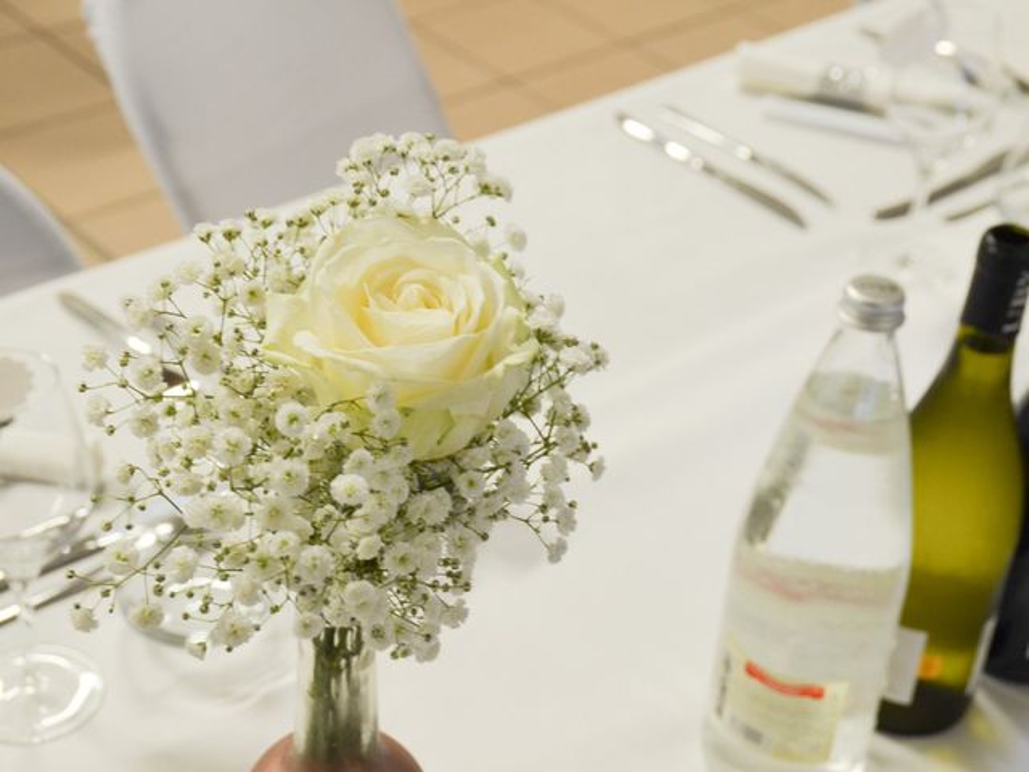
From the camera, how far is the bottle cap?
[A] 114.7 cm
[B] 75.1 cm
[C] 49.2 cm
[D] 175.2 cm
A
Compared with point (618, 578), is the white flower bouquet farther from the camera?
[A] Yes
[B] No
B
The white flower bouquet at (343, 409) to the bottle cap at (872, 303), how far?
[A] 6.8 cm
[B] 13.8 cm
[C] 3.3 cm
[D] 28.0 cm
D
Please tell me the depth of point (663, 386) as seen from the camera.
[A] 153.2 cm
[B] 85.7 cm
A
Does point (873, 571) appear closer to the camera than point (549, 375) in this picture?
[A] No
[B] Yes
A
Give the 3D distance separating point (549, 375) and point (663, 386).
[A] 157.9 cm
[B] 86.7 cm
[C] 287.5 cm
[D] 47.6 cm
D
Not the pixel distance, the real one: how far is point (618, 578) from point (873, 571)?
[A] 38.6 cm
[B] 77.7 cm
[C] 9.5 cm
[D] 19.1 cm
D
